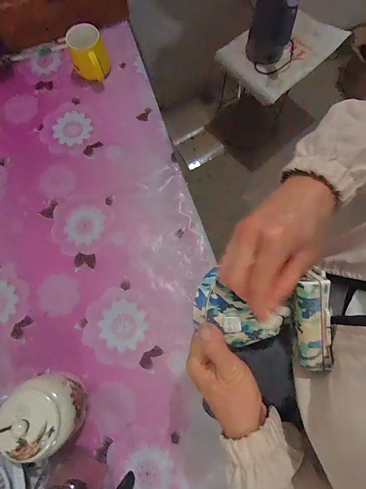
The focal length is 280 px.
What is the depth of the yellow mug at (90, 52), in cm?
70.7
